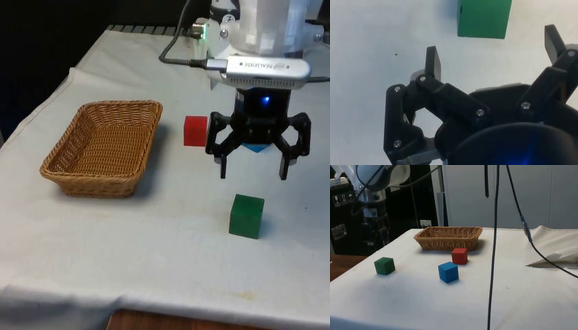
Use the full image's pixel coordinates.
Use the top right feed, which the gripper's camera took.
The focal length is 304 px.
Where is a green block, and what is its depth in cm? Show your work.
Position in the image: (483, 5)
Edges: (458, 4), (510, 7)
Size in pixels = sqrt((510 - 458)**2 + (7 - 4)**2) = 52 px
True size ~ 5.0 cm
Distance from the camera = focal length * true size / size in pixels = 304 * 5.0 / 52 = 29.2 cm
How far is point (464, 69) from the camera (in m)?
0.392
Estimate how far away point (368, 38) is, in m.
0.367
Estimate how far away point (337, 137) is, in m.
0.463
